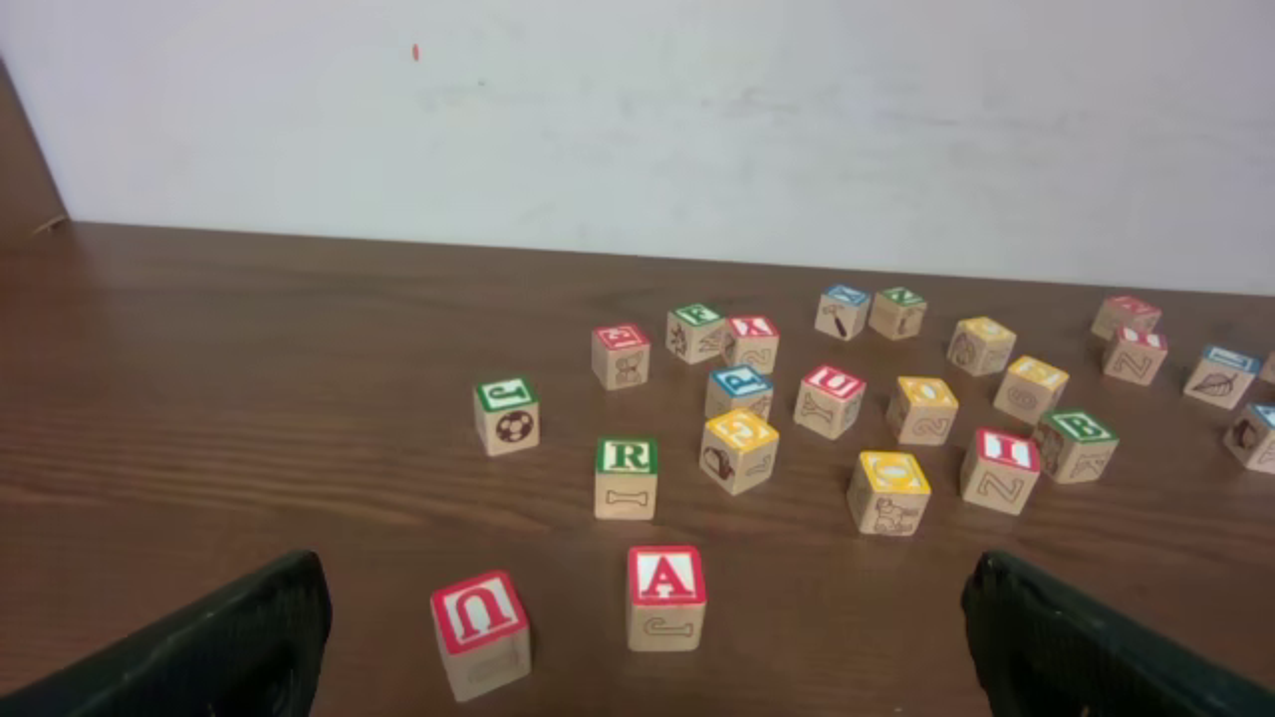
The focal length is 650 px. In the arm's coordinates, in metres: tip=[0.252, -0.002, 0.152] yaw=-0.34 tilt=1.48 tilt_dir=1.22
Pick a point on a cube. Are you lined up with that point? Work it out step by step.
Cube: at (507, 401)
Where the gripper would land if lowered straight down: below the picture
Offset right in the picture ≈ -0.064 m
Offset up in the picture ≈ 0.229 m
Picture right, in the arm's axes = (cos(yaw), sin(yaw)) = (cos(-0.34), sin(-0.34)) = (0.943, -0.333)
Picture up, in the arm's axes = (-sin(yaw), cos(yaw)) = (0.333, 0.943)
Move = offset right × picture right + offset up × picture up = -0.064 × (0.943, -0.333) + 0.229 × (0.333, 0.943) = (0.016, 0.237) m
Target = tip + move = (0.252, -0.002) + (0.016, 0.237) = (0.268, 0.235) m
Length of the move = √(0.016² + 0.237²) = 0.238 m
Lined up (within 0.02 m)? 0.238 ≥ 0.02, so no
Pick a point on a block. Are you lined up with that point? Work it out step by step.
Block: at (481, 618)
Where the gripper would land if lowered straight down: below the picture
Offset right in the picture ≈ -0.049 m
Offset up in the picture ≈ 0.092 m
Picture right, in the arm's axes = (cos(yaw), sin(yaw)) = (cos(-0.34), sin(-0.34)) = (0.943, -0.333)
Picture up, in the arm's axes = (-sin(yaw), cos(yaw)) = (0.333, 0.943)
Move = offset right × picture right + offset up × picture up = -0.049 × (0.943, -0.333) + 0.092 × (0.333, 0.943) = (-0.016, 0.103) m
Target = tip + move = (0.252, -0.002) + (-0.016, 0.103) = (0.236, 0.101) m
Length of the move = √((-0.016)² + 0.103²) = 0.104 m
Lined up (within 0.02 m)? 0.104 ≥ 0.02, so no
